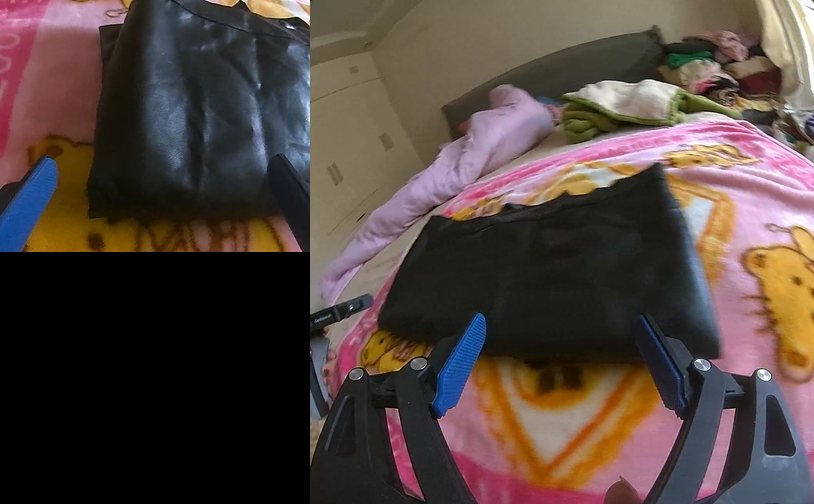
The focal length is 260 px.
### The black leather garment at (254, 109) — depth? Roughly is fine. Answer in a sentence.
It's 0.20 metres away.

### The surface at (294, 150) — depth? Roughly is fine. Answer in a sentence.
It's 0.18 metres away.

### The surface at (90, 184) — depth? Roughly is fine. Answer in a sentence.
It's 0.16 metres away.

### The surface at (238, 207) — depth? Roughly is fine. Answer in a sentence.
It's 0.16 metres away.

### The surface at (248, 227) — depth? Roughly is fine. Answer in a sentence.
It's 0.18 metres away.

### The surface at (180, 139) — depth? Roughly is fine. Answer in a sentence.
It's 0.17 metres away.

